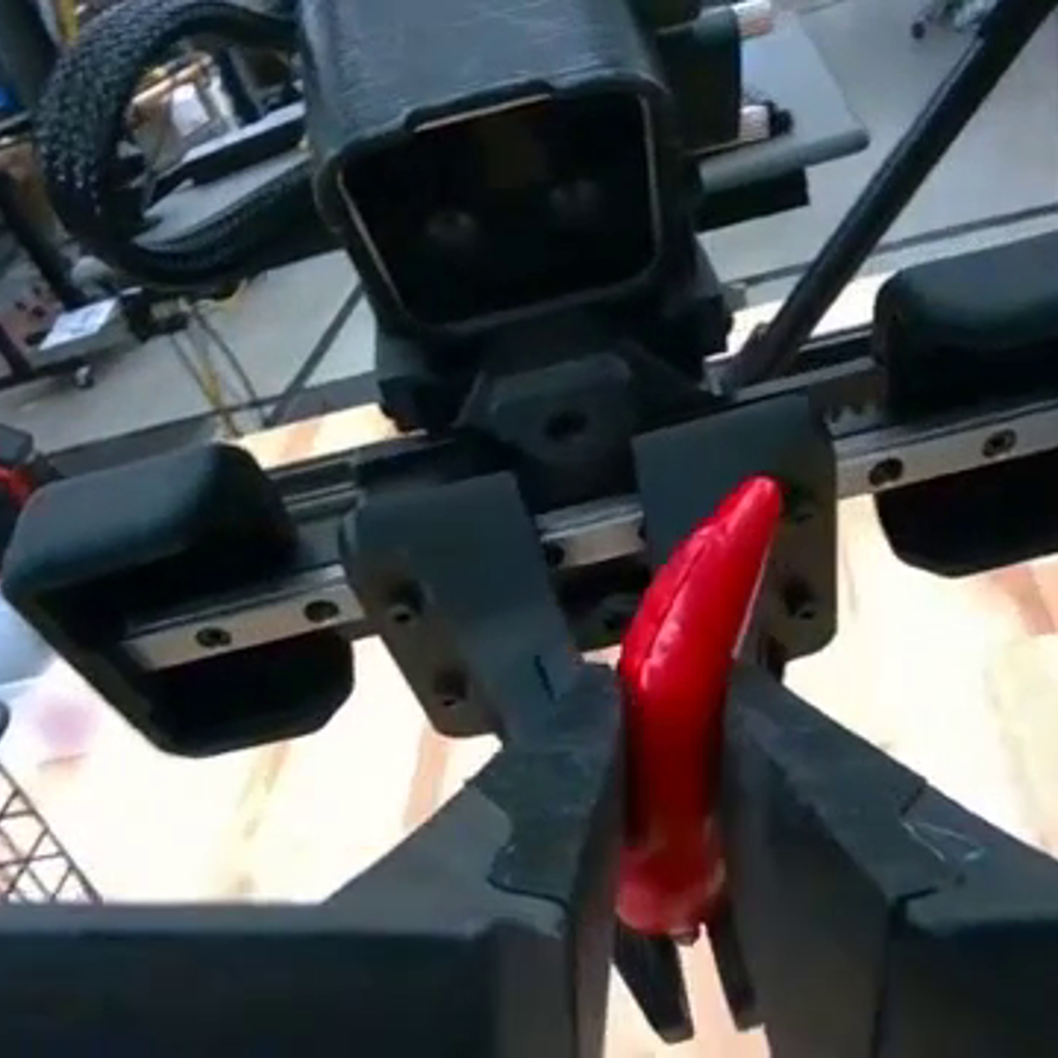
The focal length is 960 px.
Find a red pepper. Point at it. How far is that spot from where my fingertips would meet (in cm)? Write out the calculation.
Where the fingertips would meet: at (669, 704), depth ~ 11.0 cm
Red pepper: at (700, 598), depth ~ 9.9 cm
Ahead = object depth - fingertip depth = 9.9 - 11.0 = -1.1 cm
Right of the fingertips ~ 0.2 cm
Down from the fingertips ~ -1.3 cm
Distance = sqrt(ahead**2 + right**2 + down**2) = sqrt((-1.1)**2 + 0.2**2 + (-1.3)**2) = 1.7 cm
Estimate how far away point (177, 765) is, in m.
0.531
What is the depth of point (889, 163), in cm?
52.2
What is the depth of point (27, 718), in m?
0.590
